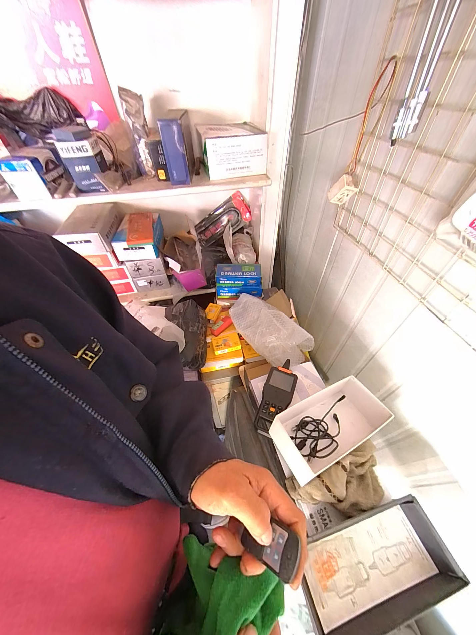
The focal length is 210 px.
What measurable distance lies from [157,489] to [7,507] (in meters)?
0.122

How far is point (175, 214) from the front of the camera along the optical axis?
897 millimetres

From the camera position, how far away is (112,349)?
22.1 centimetres

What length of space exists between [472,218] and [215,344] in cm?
66.6

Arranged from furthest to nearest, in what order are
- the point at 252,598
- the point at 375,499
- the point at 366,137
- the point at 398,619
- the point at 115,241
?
the point at 115,241 > the point at 366,137 > the point at 375,499 > the point at 398,619 > the point at 252,598

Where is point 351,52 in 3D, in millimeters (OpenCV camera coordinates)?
(252, -589, 476)

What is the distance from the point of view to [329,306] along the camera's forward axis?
2.562 ft

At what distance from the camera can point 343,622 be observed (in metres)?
0.340

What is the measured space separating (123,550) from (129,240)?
727 millimetres

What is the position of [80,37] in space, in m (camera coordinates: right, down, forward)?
(-0.372, -0.659, 0.505)

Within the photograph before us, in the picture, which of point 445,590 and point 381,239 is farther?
point 381,239

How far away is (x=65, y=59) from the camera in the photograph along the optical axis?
0.545 metres

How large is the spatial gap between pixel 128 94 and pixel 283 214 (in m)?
0.675

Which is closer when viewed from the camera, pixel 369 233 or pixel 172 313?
pixel 369 233

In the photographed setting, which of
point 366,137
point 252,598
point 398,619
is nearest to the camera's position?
point 252,598

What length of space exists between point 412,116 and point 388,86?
0.538 ft

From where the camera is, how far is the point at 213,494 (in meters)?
0.201

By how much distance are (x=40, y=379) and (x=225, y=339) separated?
641 mm

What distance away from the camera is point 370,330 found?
602 mm

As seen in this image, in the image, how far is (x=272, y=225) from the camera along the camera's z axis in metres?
0.912

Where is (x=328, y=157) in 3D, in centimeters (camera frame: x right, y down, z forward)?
(28.4, -50.0, 67.1)

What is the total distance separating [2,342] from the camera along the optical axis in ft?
0.440

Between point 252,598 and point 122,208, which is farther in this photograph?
point 122,208
